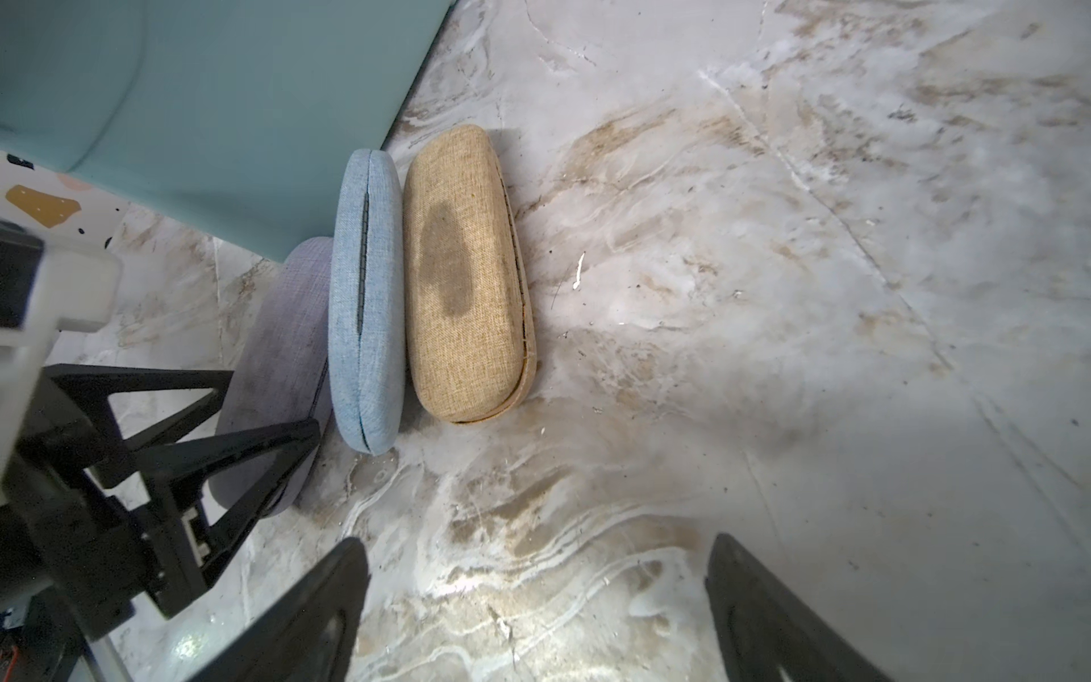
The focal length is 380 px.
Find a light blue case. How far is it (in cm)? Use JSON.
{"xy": [365, 275], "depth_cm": 18.1}
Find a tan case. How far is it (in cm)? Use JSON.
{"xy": [467, 296], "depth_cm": 17.8}
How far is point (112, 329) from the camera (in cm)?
39.6
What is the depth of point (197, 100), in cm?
19.0
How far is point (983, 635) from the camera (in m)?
0.110
